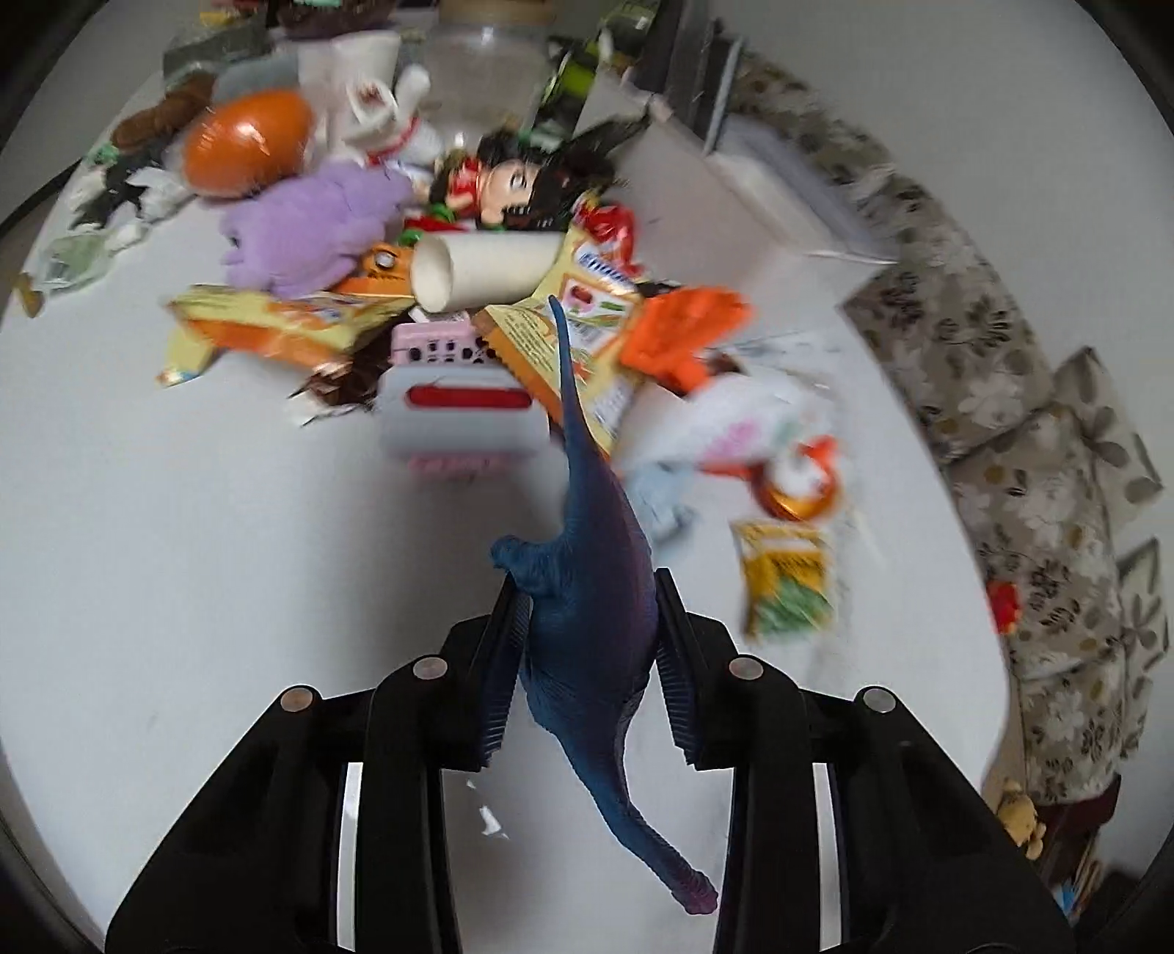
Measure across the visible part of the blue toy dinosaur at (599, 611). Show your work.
True span ≈ 2.9 cm
Edge pixels: (529, 629), (654, 598)
Span in pixels = sqrt((654 - 529)^2 + (629 - 598)^2) = 129 px
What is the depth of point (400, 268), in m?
0.197
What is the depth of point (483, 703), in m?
0.067
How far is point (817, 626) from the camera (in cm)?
22.7
